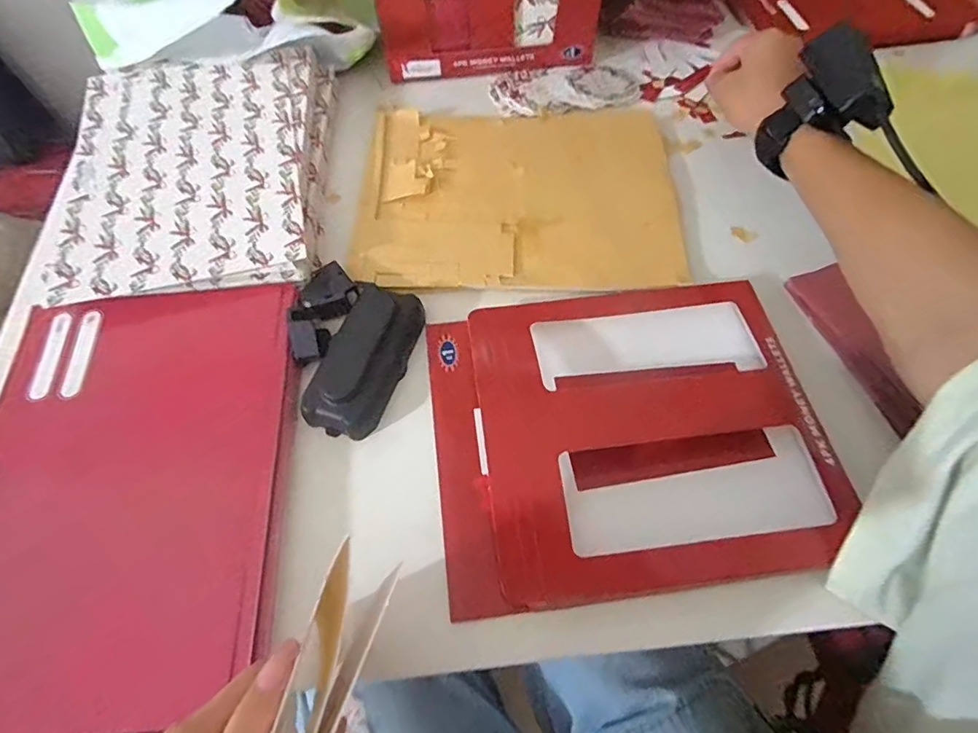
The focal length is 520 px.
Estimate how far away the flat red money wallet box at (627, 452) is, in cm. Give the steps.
Edges: (443, 548), (856, 492)
True size: about 25.9 cm
Size in the image = sqrt((856 - 443)^2 + (548 - 492)^2) = 417 px
Depth = focal length * true size / size in the image = 520 * 25.9 / 417 = 32.3 cm
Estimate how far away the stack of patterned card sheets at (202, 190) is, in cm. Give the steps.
Edges: (43, 225), (319, 225)
True size: about 22.6 cm
Size in the image = 319 - 43 = 276 px
Depth = focal length * true size / size in the image = 520 * 22.6 / 276 = 42.6 cm
